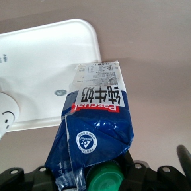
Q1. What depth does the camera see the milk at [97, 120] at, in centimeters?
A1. about 12.7cm

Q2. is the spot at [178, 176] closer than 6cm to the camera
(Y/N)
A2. N

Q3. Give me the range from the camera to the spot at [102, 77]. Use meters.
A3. about 0.213m

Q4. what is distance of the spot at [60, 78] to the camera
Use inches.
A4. about 13.1in

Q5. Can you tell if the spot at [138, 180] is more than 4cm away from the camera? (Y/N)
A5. Y

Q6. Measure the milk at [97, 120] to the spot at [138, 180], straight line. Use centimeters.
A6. about 5.4cm

